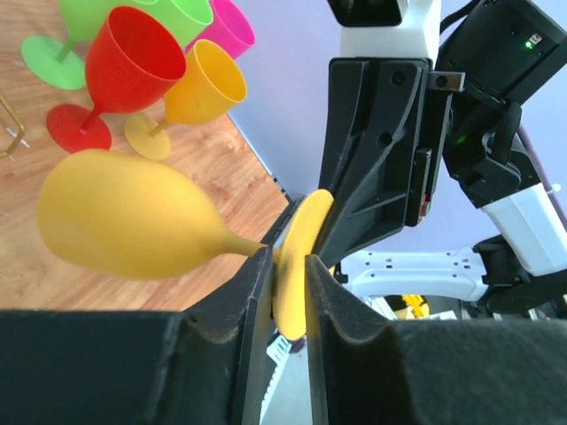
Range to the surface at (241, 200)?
~61.9 centimetres
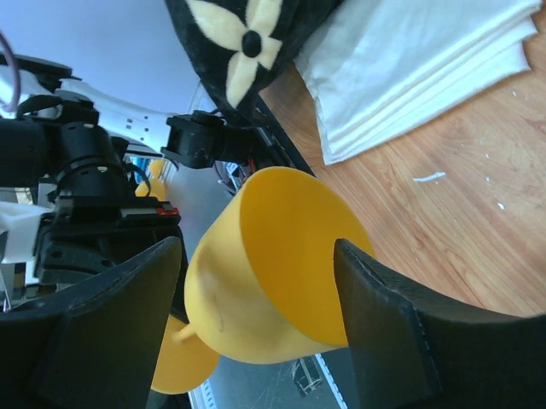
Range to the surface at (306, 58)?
~44.6 centimetres
